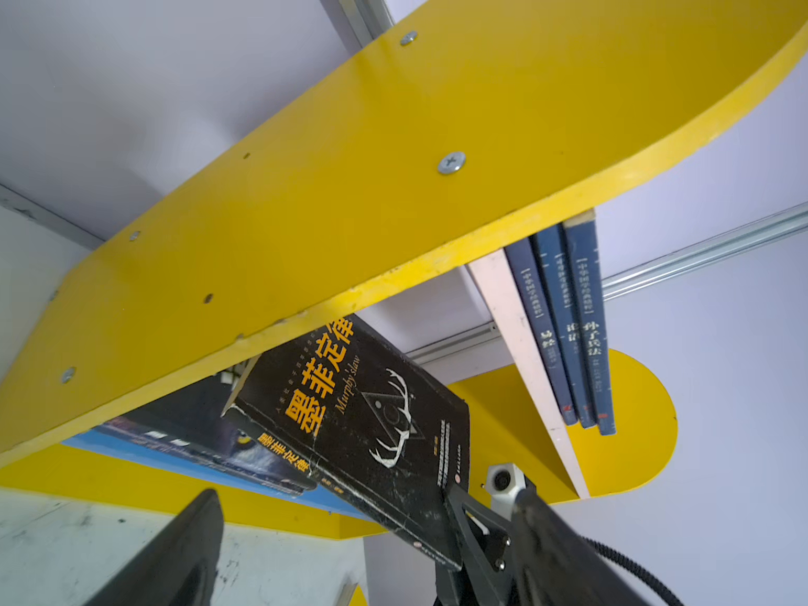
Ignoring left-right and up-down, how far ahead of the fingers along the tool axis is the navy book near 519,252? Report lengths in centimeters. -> 6
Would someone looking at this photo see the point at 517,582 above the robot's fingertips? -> no
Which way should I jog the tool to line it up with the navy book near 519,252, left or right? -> right
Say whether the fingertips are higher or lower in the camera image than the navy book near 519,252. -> lower
